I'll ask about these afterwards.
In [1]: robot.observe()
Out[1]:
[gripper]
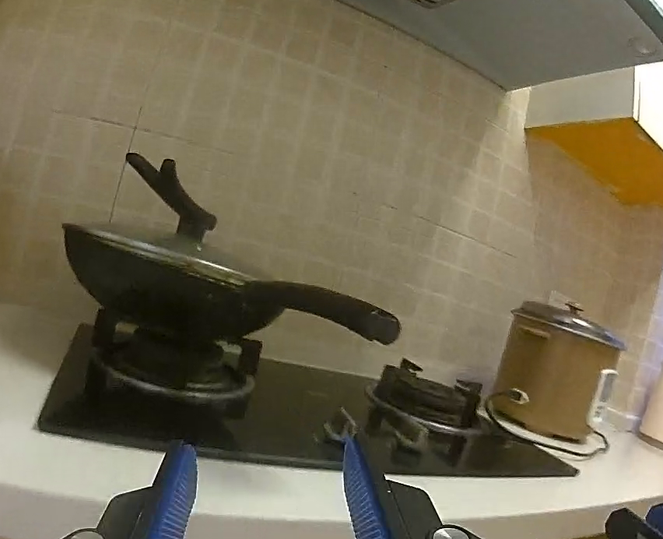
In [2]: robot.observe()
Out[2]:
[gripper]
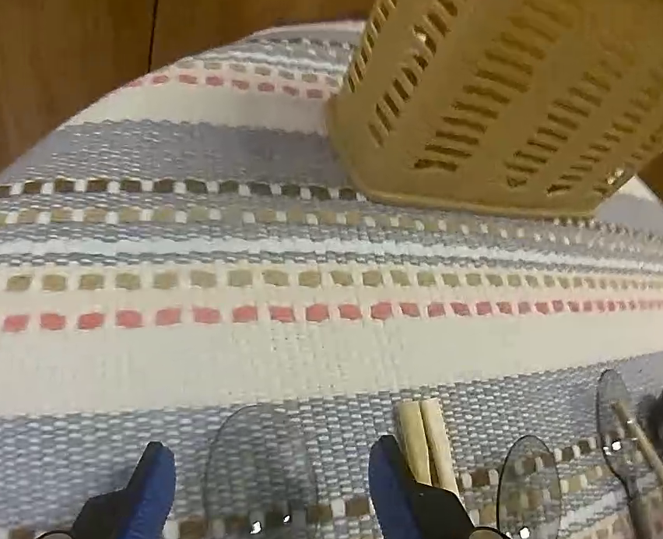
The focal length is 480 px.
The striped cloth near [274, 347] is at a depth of 6 in.
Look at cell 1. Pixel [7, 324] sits 23 in from the camera.
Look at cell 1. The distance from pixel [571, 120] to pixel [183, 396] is 41 in.
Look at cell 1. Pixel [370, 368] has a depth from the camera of 40 in.
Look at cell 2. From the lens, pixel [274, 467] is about 5 in away.
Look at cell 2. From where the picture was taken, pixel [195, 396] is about 6 in away.
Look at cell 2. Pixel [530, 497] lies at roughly 6 in from the camera.
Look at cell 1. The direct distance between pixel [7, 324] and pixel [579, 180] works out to 56 in.
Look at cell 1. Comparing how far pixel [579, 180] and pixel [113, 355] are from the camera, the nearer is pixel [113, 355].
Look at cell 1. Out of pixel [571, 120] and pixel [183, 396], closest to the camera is pixel [183, 396].
